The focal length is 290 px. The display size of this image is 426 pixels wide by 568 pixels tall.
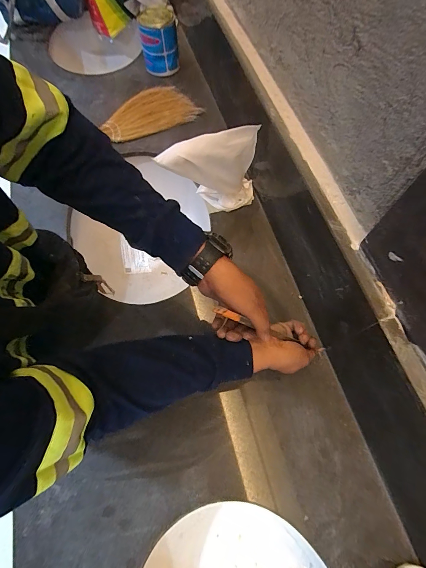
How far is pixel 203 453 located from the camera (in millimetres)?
477

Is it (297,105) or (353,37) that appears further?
(297,105)

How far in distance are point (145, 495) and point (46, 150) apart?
509 mm

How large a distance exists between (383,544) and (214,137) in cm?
71.2

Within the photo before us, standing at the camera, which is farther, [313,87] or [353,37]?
[313,87]

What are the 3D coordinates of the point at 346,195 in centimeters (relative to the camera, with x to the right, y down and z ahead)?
(19.9, -13.3, 42.8)

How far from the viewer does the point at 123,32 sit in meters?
1.128

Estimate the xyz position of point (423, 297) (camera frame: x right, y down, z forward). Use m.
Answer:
(0.233, 0.015, 0.317)

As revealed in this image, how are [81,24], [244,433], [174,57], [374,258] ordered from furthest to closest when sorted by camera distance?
[81,24], [174,57], [244,433], [374,258]

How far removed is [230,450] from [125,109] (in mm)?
869

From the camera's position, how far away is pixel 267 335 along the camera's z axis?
373mm

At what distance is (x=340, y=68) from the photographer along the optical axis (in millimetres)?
376

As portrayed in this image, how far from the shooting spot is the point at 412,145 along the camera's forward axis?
30.3 cm

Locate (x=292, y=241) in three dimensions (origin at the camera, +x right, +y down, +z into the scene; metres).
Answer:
(0.156, -0.083, 0.559)

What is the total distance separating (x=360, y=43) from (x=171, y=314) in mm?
492

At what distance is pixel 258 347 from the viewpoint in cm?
41.6

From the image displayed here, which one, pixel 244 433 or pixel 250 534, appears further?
pixel 250 534

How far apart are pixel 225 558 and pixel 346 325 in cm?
51.7

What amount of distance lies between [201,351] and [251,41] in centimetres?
64.2

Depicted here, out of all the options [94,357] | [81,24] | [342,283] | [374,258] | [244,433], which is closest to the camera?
[94,357]

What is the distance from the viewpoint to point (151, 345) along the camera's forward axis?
0.367 m

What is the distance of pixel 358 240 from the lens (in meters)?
0.408

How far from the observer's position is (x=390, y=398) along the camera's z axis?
391mm
